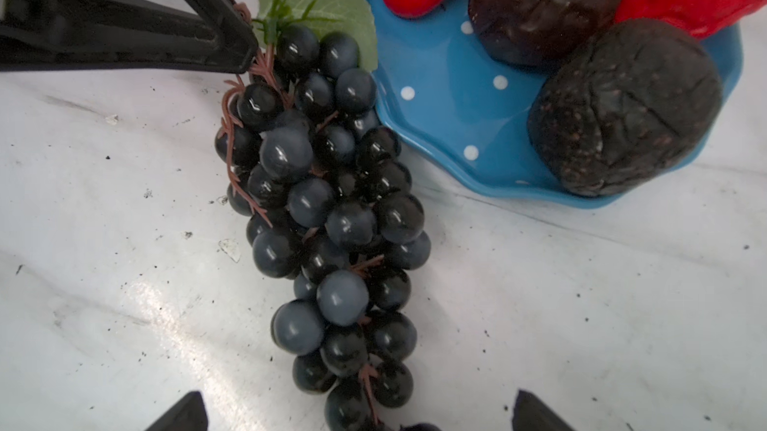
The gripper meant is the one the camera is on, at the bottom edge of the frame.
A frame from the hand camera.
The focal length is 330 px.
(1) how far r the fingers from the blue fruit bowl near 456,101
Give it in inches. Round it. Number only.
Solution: 6
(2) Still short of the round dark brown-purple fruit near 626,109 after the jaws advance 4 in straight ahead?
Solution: No
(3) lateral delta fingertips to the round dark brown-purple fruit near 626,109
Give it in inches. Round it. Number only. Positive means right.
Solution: 4
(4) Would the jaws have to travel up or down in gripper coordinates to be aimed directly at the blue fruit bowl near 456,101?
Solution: up
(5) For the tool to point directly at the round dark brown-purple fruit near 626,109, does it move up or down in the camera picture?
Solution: up
